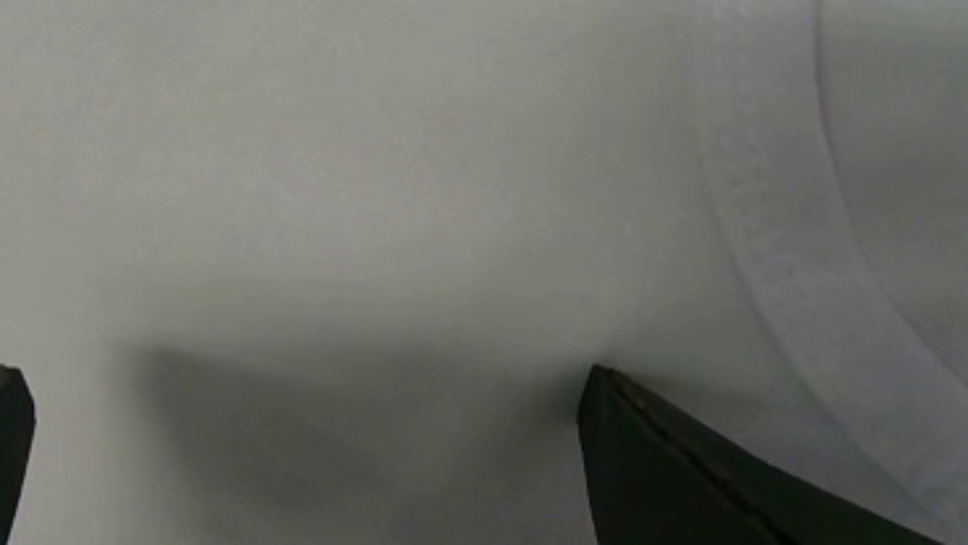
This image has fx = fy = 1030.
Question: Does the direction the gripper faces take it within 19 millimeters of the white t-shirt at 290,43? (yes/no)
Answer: No

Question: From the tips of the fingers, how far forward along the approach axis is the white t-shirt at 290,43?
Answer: 4.0 centimeters

